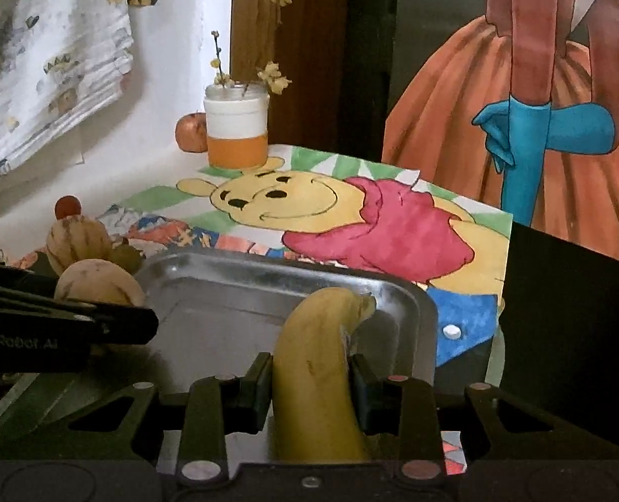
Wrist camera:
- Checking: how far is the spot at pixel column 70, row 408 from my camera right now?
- Its depth is about 6 in.
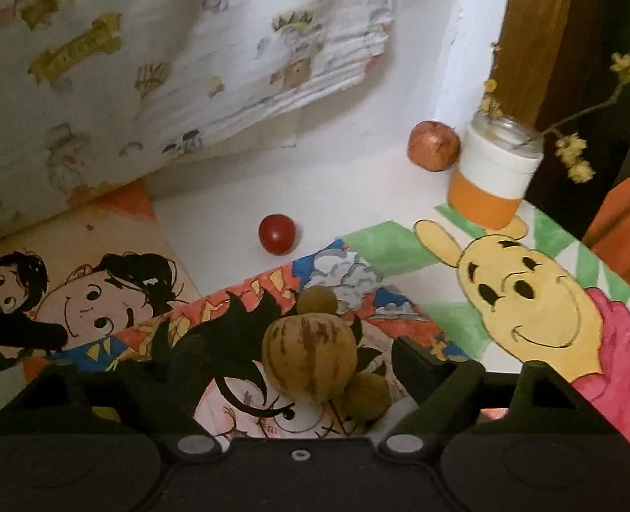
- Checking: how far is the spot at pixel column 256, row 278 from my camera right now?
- Its depth is about 10 in.
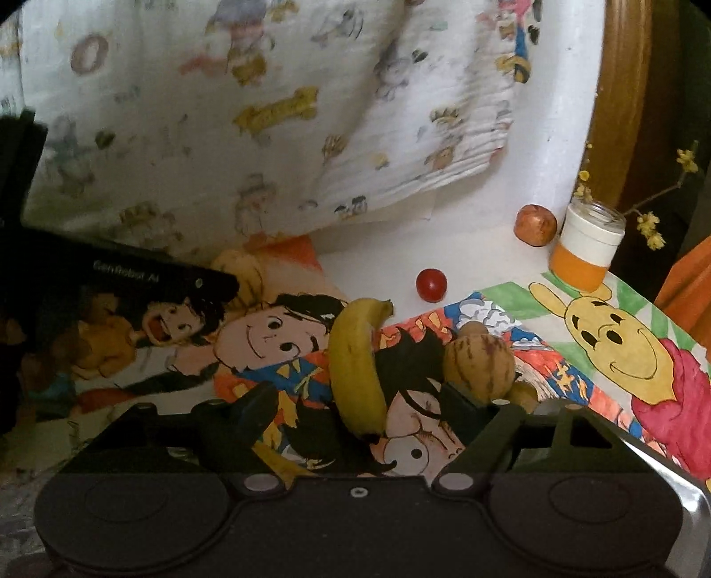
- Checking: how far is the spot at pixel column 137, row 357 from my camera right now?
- Its depth is about 9 in.
